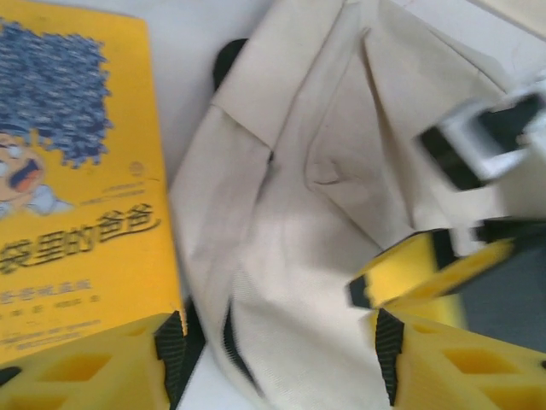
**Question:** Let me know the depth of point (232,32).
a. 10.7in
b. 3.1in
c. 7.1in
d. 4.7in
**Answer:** a

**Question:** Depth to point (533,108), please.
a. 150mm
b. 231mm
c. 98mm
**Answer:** a

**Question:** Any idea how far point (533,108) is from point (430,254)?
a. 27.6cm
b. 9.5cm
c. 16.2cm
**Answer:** b

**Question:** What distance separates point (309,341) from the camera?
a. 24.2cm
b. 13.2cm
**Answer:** a

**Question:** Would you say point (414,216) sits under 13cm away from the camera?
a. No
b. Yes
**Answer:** a

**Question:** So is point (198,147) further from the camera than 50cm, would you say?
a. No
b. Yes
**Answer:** a

